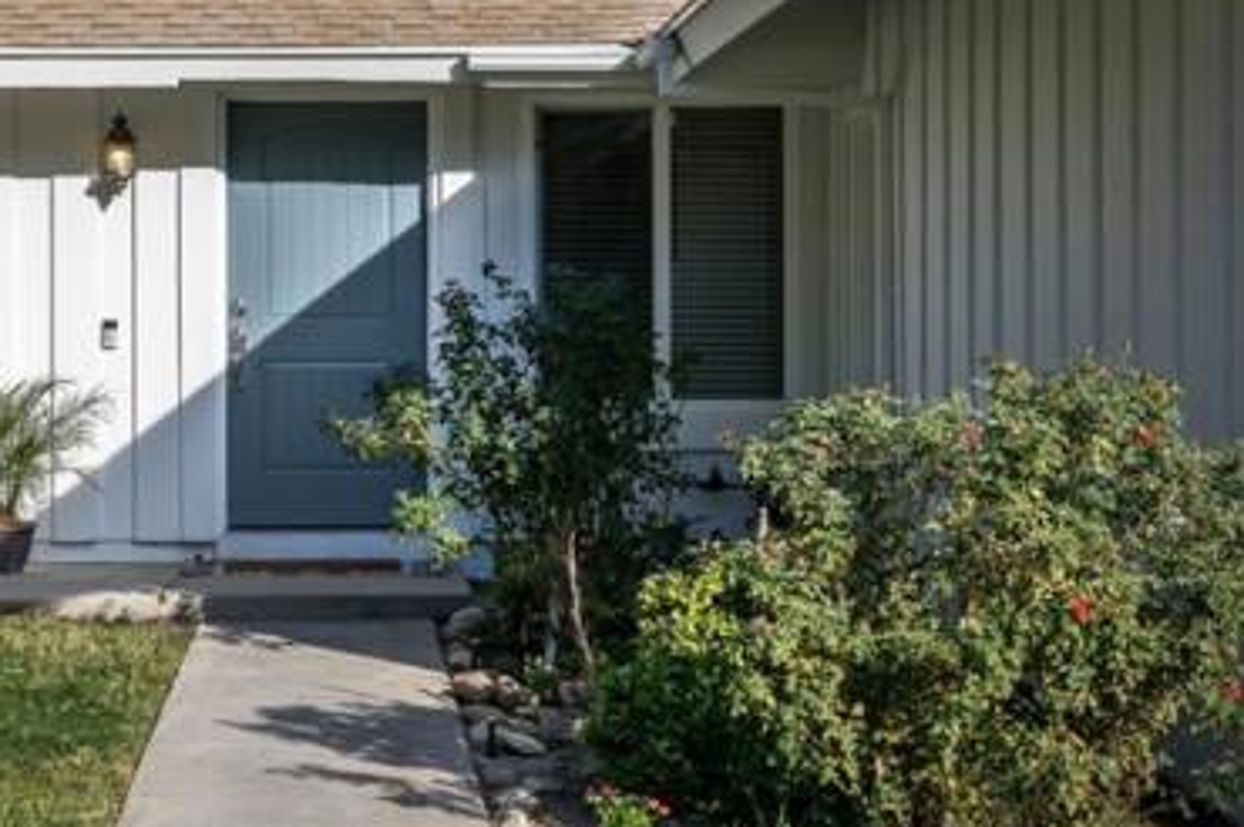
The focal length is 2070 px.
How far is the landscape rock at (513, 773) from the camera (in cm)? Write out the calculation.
Edge pixels: (477, 773), (565, 779)
Actual size ≈ 25.9 cm
Size in pixels = sqrt((565 - 477)^2 + (779 - 773)^2) = 88 px
Distance from the camera = focal length * actual size / size in pixels = 2070 * 25.9 / 88 = 609.2 cm
